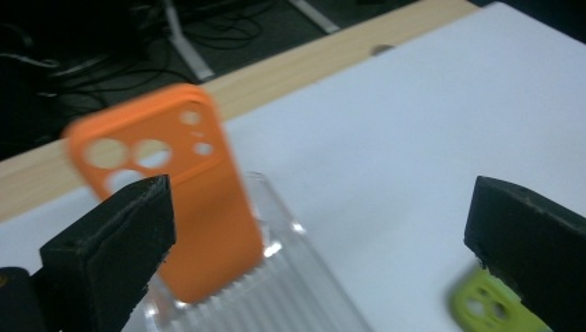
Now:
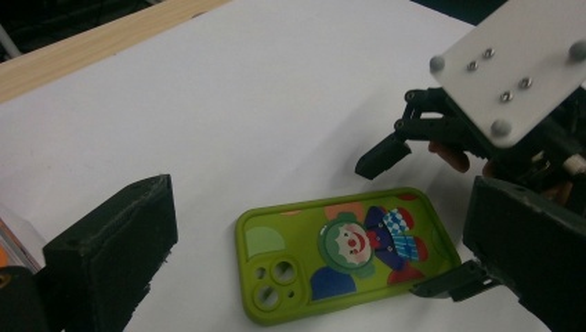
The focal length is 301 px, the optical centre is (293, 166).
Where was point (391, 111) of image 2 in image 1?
[579, 188]
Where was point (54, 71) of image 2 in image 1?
[264, 87]
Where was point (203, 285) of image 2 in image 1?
[397, 315]
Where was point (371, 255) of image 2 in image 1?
out of view
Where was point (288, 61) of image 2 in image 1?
[469, 113]
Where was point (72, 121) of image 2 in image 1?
[288, 140]
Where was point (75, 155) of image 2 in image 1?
[293, 172]
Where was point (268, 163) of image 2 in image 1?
[451, 217]
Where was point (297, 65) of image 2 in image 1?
[479, 119]
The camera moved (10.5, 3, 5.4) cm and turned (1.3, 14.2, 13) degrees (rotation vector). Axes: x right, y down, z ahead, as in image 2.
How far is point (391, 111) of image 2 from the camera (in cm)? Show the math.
Match in image 1: (579, 188)
Lens distortion: small
Without the rotation = (579, 188) rotated by (-1.3, -14.2, -13) degrees = (461, 144)
Shift in x = 461 - 391 = 70 px
Pixels from centre = 461 - 293 = 168 px
Depth = (focal length * move right - pixels from centre * move ahead) / shift = (301 * 10.5 - 168 * 5.4) / 70 = (3160.5 - 907.2) / 70 = 2253.3 / 70 = 32.2 cm
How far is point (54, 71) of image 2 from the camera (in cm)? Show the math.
Match in image 1: (264, 87)
Lens distortion: small
Without the rotation = (264, 87) rotated by (-1.3, -14.2, -13) degrees = (168, 107)
Shift in x = 168 - 54 = 114 px
Pixels from centre = 168 - 293 = -125 px
Depth = (focal length * move right - pixels from centre * move ahead) / shift = (301 * 10.5 - (-125) * 5.4) / 114 = (3160.5 - (-675)) / 114 = 3835.5 / 114 = 33.6 cm
